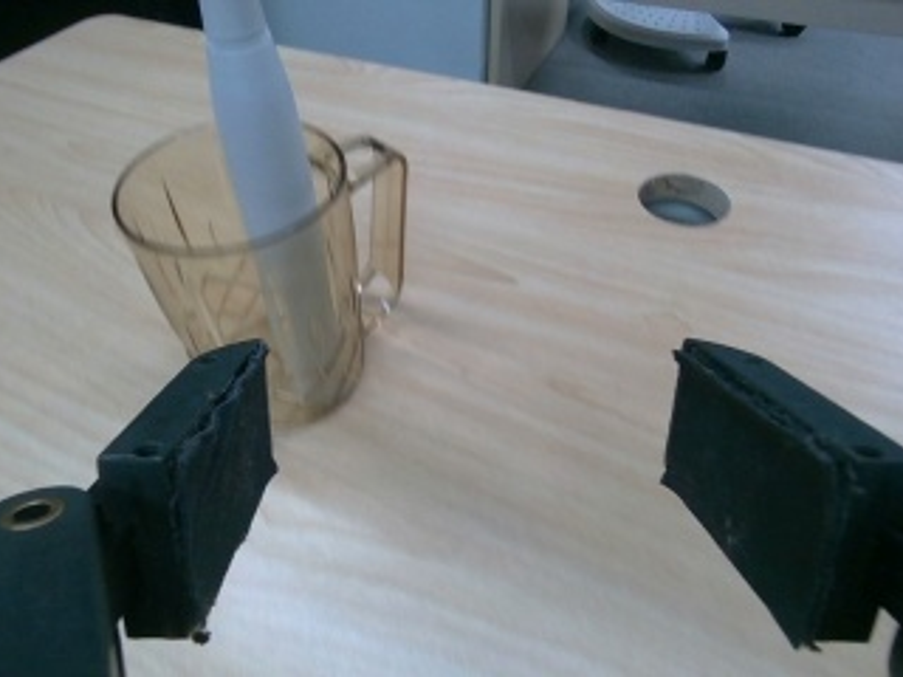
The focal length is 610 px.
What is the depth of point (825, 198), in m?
0.338
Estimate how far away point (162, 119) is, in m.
0.429
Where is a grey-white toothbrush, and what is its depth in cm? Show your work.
Location: (269, 156)
Opposite edges: (241, 203), (315, 186)
Size in pixels = sqrt((315 - 241)^2 + (203 - 186)^2) = 76 px
Actual size: about 2.3 cm
Depth = focal length * actual size / size in pixels = 610 * 2.3 / 76 = 18.5 cm
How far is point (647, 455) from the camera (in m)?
0.239
